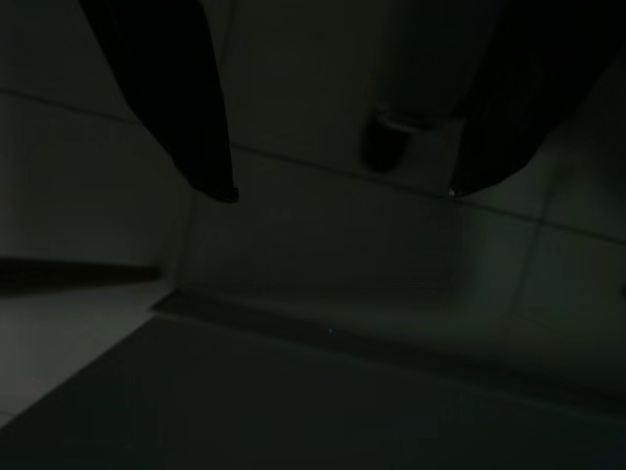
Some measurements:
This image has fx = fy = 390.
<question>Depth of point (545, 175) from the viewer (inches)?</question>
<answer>Depth: 24.6 in.</answer>
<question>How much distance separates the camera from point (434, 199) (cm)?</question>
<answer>Somewhere near 63.9 cm.</answer>
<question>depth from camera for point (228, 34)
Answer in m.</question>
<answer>0.609 m.</answer>
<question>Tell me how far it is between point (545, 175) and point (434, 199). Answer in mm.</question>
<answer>That's roughly 181 mm.</answer>
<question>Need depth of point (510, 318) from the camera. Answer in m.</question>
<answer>It's 0.688 m away.</answer>
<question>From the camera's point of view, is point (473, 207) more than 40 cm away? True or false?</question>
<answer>True.</answer>
